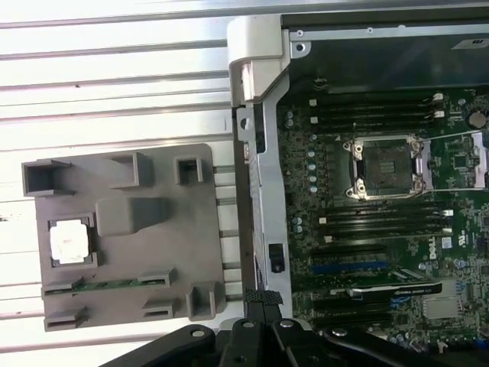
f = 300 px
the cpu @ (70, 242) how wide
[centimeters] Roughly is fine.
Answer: Maybe 4 cm.
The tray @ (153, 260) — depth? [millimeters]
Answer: The depth is 364 mm.
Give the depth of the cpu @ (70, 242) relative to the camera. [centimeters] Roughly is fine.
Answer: 35 cm or so.
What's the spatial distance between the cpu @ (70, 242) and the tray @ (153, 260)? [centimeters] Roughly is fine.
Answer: They're about 10 cm apart.
